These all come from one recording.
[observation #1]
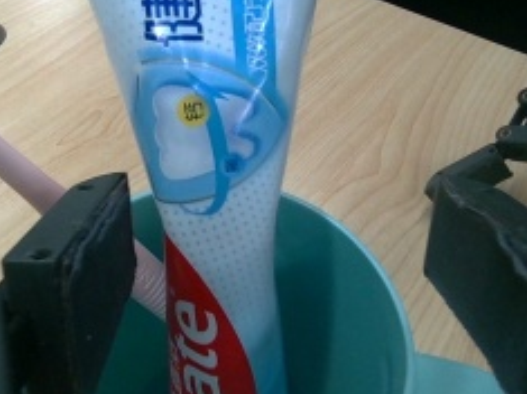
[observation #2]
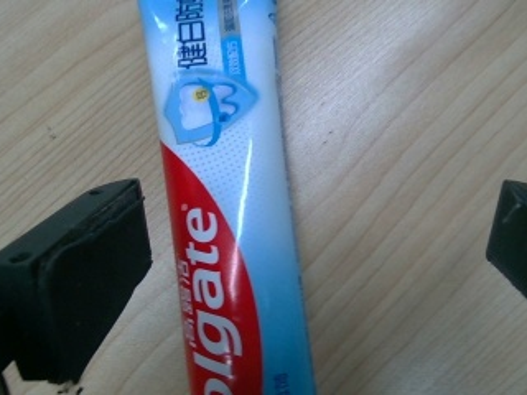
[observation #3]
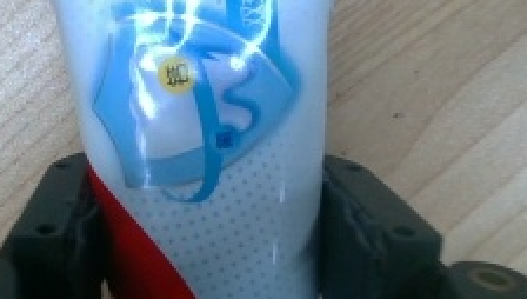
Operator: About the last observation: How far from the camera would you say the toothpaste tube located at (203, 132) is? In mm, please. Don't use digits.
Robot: seventy-eight millimetres
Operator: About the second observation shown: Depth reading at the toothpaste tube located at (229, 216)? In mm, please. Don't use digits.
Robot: one hundred eight millimetres
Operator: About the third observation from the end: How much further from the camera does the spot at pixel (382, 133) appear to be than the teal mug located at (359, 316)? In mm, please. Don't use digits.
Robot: one hundred seventy-six millimetres
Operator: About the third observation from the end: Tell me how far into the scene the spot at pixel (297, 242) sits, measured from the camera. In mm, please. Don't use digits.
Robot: one hundred forty-one millimetres
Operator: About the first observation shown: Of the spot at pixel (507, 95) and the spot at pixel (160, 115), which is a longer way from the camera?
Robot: the spot at pixel (507, 95)
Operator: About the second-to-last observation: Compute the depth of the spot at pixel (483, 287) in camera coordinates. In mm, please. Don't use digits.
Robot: one hundred twenty-three millimetres
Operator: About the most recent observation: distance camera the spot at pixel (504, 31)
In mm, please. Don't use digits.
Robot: one hundred eight millimetres
